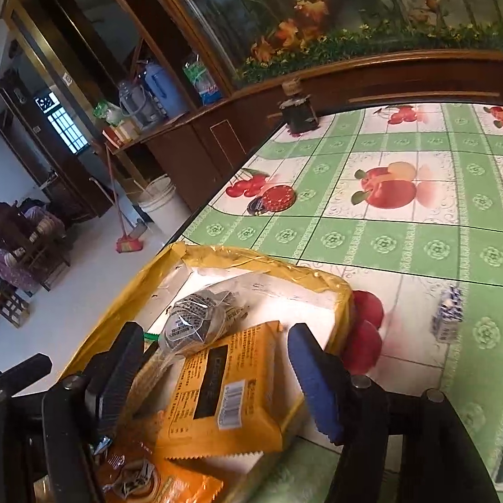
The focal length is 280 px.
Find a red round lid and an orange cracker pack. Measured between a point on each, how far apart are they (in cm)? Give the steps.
Red round lid: at (280, 197), depth ≈ 30.7 cm
Orange cracker pack: at (220, 405), depth ≈ 13.7 cm
Gap in the image plane ≈ 16.5 cm
Depth gap = 30.7 - 13.7 = 17.0 cm
Straight-line distance = √(gap in the image plane² + depth gap²) = √(16.5² + 17.0²) = 23.7 cm
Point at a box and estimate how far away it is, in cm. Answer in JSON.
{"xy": [275, 289], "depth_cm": 21.2}
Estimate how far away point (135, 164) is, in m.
1.94
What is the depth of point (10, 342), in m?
2.37
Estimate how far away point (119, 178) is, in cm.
220.5
